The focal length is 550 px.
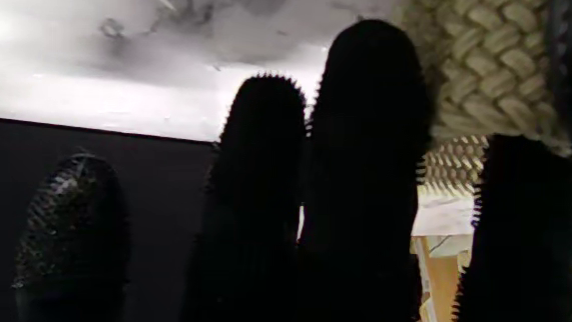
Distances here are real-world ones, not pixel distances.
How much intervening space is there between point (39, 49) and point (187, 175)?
3.12 inches

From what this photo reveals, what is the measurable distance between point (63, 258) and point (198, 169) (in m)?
0.097

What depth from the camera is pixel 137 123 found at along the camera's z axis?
0.567ft

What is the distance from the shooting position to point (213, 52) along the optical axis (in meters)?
0.127

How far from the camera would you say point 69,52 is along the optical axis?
0.122 metres

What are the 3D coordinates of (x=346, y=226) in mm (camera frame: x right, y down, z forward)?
(8, 9, 75)

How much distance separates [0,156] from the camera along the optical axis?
0.514ft

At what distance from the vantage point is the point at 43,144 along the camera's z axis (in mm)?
165

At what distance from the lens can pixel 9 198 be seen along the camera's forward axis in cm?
15.6

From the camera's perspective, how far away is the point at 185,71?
137 millimetres

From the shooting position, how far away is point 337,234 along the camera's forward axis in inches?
2.94

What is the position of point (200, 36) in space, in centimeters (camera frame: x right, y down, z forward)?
(-1.8, -2.7, 11.8)

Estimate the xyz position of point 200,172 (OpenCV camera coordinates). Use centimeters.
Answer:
(-3.0, 0.4, 19.5)

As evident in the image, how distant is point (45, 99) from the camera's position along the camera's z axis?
14.7cm

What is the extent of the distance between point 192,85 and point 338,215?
0.271 feet

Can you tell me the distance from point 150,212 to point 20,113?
49 millimetres
